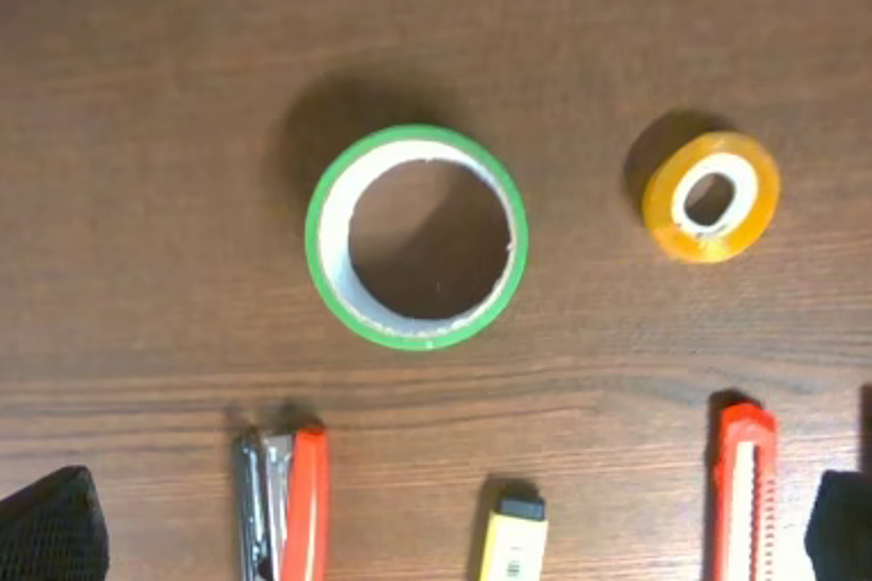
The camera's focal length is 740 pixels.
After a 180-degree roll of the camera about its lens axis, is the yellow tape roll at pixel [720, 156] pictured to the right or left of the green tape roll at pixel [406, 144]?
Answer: left
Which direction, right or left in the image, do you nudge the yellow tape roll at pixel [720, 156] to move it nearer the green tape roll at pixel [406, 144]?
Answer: left
